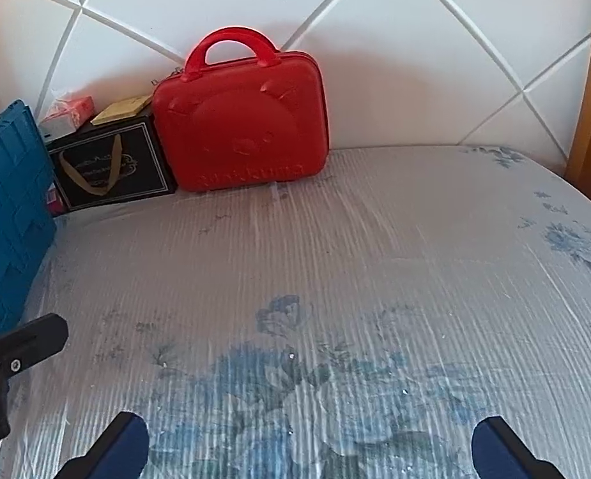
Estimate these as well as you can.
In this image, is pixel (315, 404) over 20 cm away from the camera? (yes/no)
yes
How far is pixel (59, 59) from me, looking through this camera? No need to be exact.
About 69 cm.
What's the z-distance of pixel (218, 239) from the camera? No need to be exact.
Roughly 65 cm from the viewpoint.
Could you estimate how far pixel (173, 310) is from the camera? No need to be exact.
It's roughly 54 cm from the lens.
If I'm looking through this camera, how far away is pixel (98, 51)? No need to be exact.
Pixel (98, 51) sits about 69 cm away.
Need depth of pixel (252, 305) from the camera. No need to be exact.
Close to 52 cm.
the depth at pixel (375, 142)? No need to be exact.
Around 84 cm.
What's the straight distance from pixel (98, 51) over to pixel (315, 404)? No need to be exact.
That's roughly 79 cm.
